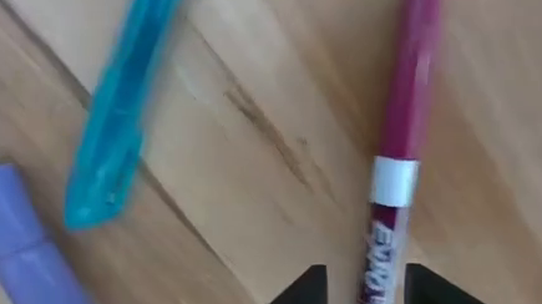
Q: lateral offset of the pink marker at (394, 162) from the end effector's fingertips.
right by 0.3 inches

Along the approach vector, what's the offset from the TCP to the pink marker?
about 0.6 inches

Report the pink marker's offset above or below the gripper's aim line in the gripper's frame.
up by 1.1 inches

